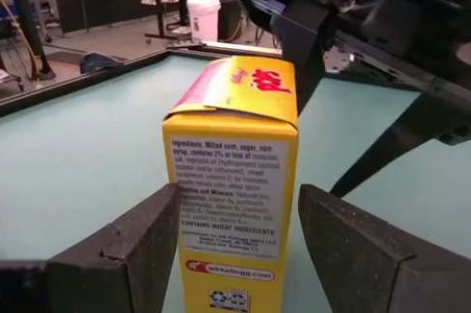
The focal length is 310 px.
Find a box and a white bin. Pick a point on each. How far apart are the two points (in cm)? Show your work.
Box: at (230, 124), depth ≈ 9.8 cm
White bin: at (204, 6), depth ≈ 414.9 cm
Offset across the image ≈ 183.0 cm
Depth offset = 414.9 - 9.8 = 405.1 cm
Distance = sqrt(offset across the image^2 + depth offset^2) = sqrt(183.0^2 + 405.1^2) = 444.5 cm
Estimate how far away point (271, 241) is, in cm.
11.4
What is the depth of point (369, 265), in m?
0.067
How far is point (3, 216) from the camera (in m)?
0.236
